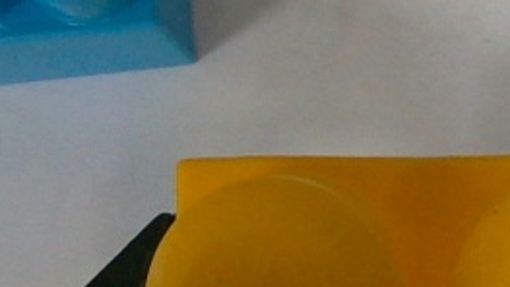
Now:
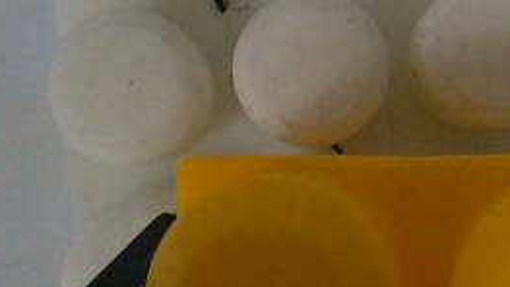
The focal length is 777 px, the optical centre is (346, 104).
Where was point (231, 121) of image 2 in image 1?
out of view
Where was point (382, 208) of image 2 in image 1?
moved
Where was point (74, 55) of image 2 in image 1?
out of view
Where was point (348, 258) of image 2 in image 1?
moved
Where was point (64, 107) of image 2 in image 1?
out of view
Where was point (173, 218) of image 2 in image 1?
on the gripper
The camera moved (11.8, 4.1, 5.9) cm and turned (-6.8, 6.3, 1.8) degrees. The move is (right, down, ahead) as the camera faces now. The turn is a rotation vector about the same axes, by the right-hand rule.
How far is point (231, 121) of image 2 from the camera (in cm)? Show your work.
Same point in image 1: out of view, so can't triangulate
Depth by eye ≈ 14.1 cm
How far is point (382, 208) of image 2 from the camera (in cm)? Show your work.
Same point in image 1: it moved, so can't triangulate
Depth by eye ≈ 9.1 cm
